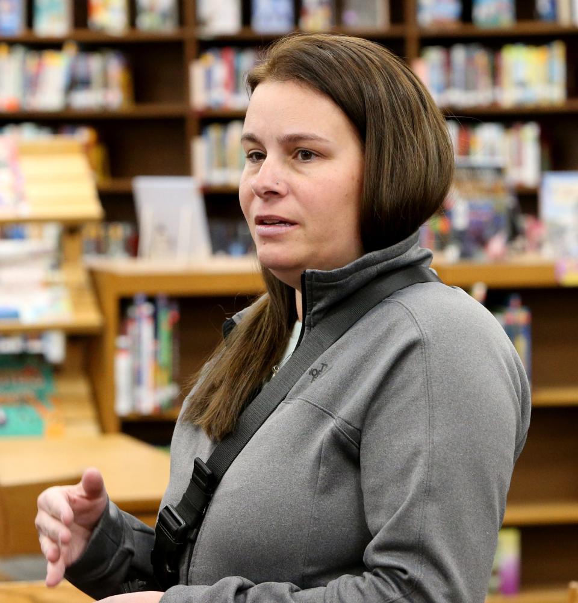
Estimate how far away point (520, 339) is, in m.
5.914
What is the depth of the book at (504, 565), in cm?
593.0
